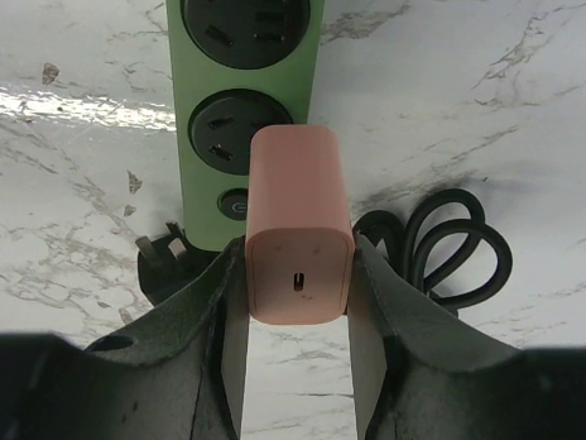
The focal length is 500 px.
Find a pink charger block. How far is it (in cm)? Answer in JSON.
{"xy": [297, 214], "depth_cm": 12.6}
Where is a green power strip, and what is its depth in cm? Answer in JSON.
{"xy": [253, 47], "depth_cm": 14.9}
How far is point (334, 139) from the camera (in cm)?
15.1
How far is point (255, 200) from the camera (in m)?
0.13
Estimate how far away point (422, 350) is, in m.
0.07
